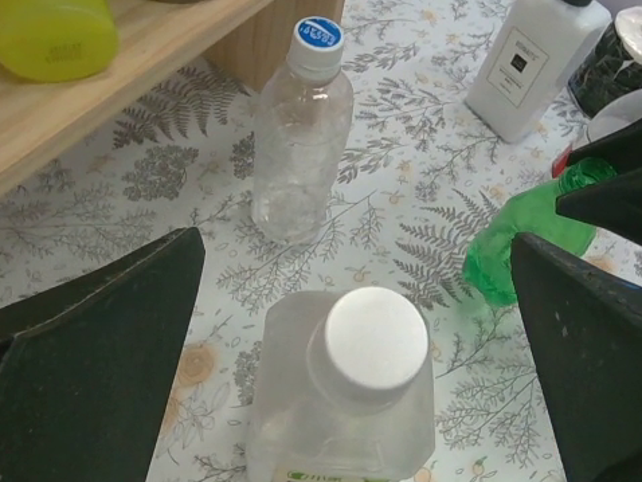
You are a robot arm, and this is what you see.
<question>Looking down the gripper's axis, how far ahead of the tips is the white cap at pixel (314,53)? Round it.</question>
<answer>16 cm</answer>
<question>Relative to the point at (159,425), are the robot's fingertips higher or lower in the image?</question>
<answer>Higher</answer>
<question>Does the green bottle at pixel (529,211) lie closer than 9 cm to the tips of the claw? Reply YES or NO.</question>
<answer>NO</answer>
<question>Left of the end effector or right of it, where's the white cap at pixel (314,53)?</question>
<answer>Left</answer>
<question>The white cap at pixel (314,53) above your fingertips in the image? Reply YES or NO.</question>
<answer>YES</answer>
